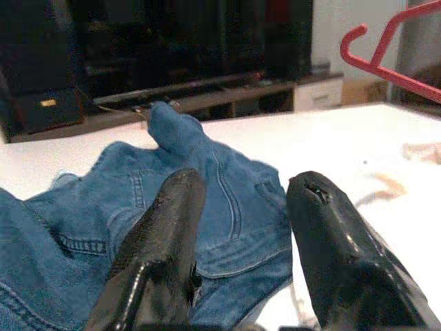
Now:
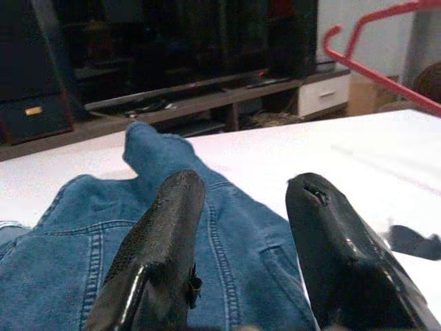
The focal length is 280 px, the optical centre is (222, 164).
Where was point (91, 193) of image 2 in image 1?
[127, 153]
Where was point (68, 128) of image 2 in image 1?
[79, 120]
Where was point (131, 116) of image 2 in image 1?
[137, 110]
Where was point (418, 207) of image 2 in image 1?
[372, 164]
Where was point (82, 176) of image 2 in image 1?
[118, 142]
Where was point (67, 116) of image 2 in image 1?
[78, 108]
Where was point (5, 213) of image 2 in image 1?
[53, 173]
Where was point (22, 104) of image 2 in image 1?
[39, 96]
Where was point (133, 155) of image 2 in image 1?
[156, 129]
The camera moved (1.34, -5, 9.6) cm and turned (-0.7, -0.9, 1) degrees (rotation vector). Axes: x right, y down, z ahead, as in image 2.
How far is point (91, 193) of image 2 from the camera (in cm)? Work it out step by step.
Match in image 1: (127, 153)
Lens distortion: small
With the camera's turn undone = (127, 153) rotated by (0.7, 0.9, -1) degrees = (132, 151)
Parallax in y = 151 - 193 = -42 px
Pixels from centre = 151 - 164 = -13 px
Depth = (focal length · move down - pixels from centre · move ahead) / parallax = (280 · (-5) - (-13) · 9.6) / (-42) = (-1400 - (-124.8)) / (-42) = -1275.2 / (-42) = 30.4 cm
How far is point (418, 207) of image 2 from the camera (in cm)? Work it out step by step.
Match in image 1: (372, 164)
Lens distortion: small
With the camera's turn undone = (372, 164) rotated by (0.7, 0.9, -1) degrees = (378, 158)
Parallax in y = 158 - 207 = -49 px
Pixels from centre = 158 - 164 = -6 px
Depth = (focal length · move down - pixels from centre · move ahead) / parallax = (280 · (-5) - (-6) · 9.6) / (-49) = (-1400 - (-57.6)) / (-49) = -1342.4 / (-49) = 27.4 cm
